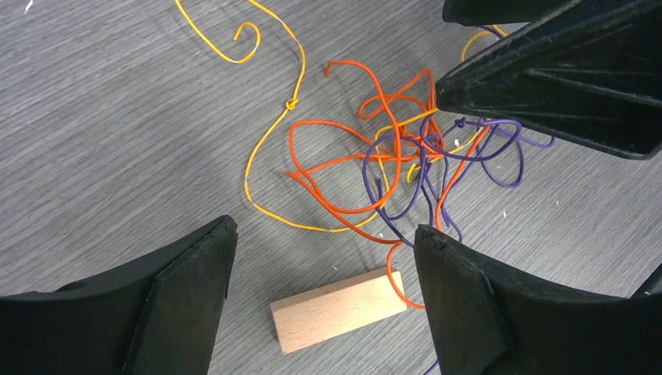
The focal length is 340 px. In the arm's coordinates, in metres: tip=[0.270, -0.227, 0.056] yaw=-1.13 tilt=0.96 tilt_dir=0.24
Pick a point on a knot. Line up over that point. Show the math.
Knot: pixel (290, 105)
Going straight down, the gripper lands at: (303, 224)
Offset right in the picture ~ -0.008 m
Offset up in the picture ~ 0.067 m
Picture right, in the arm's axes = (cos(yaw), sin(yaw)) = (cos(-1.13), sin(-1.13)) = (0.427, -0.904)
Picture up, in the arm's axes = (-sin(yaw), cos(yaw)) = (0.904, 0.427)
Move = offset right * picture right + offset up * picture up = -0.008 * (0.427, -0.904) + 0.067 * (0.904, 0.427) = (0.057, 0.036) m
Target = tip + move = (0.270, -0.227) + (0.057, 0.036) = (0.327, -0.191) m
Distance to move = sqrt(0.057**2 + 0.036**2) = 0.067 m
Lined up to begin with (within 0.02 m)? 0.067 >= 0.02, so no
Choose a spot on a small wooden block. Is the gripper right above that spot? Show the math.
Small wooden block: pixel (318, 314)
Going straight down, the gripper lands at: (303, 224)
Offset right in the picture ~ 0.006 m
Offset up in the picture ~ -0.047 m
Picture right, in the arm's axes = (cos(yaw), sin(yaw)) = (cos(-1.13), sin(-1.13)) = (0.427, -0.904)
Picture up, in the arm's axes = (-sin(yaw), cos(yaw)) = (0.904, 0.427)
Move = offset right * picture right + offset up * picture up = 0.006 * (0.427, -0.904) + (-0.047) * (0.904, 0.427) = (-0.040, -0.025) m
Target = tip + move = (0.270, -0.227) + (-0.040, -0.025) = (0.230, -0.252) m
Distance to move = sqrt((-0.040)**2 + (-0.025)**2) = 0.047 m
Lined up (within 0.02 m)? 0.047 >= 0.02, so no
